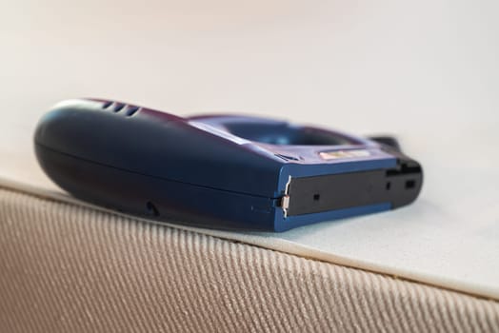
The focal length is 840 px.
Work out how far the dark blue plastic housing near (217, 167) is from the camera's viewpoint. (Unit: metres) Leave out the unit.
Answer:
0.438
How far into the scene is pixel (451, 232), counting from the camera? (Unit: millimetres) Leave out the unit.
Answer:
477
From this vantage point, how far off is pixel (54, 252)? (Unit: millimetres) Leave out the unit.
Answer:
483
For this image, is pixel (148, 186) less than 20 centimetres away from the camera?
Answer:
No
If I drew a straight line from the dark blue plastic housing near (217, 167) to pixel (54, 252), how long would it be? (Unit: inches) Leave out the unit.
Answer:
4.6
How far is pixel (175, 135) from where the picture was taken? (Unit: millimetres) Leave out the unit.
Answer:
450
